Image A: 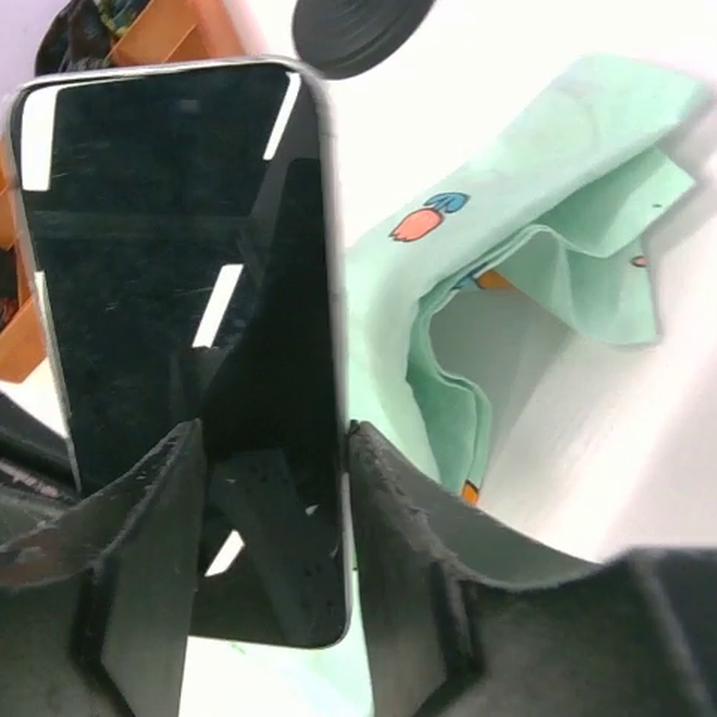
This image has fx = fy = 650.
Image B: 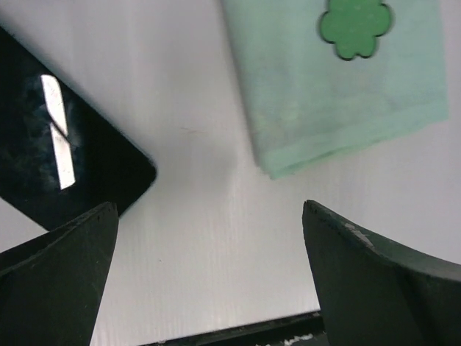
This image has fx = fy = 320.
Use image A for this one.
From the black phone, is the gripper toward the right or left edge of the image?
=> Right.
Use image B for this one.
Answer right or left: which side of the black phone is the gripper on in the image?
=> Right.
